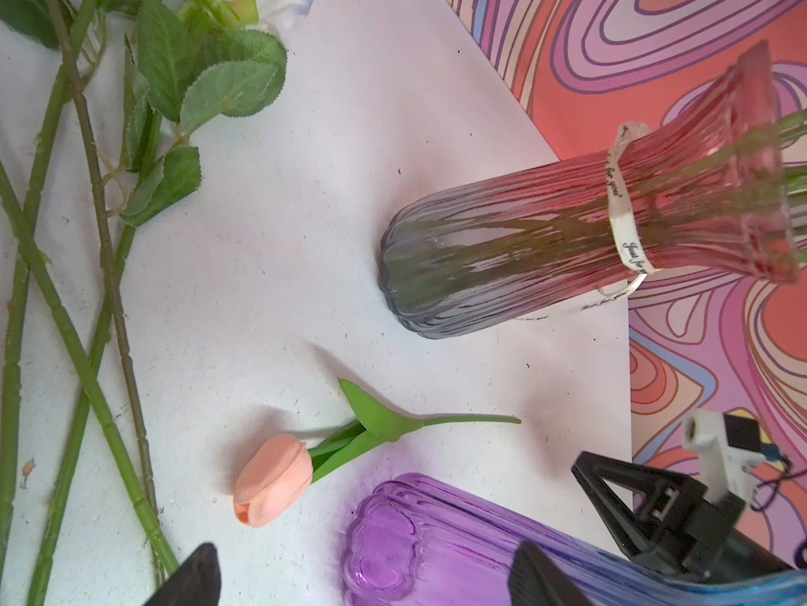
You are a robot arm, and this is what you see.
camera range to the pink-grey vase: 22.6 cm
the peach tulip width: 3.2 cm
